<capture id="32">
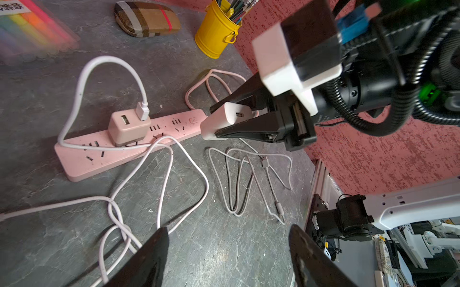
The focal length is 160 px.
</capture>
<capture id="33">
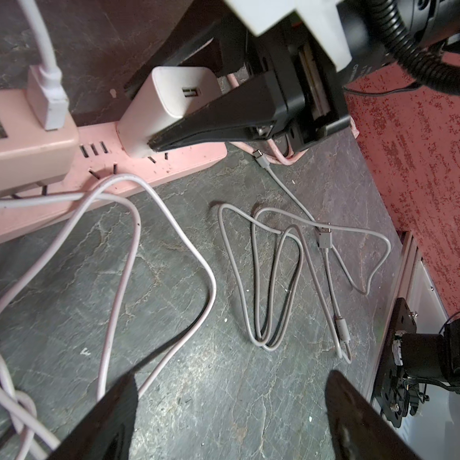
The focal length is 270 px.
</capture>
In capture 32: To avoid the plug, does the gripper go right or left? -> right
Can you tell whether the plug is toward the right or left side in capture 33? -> left
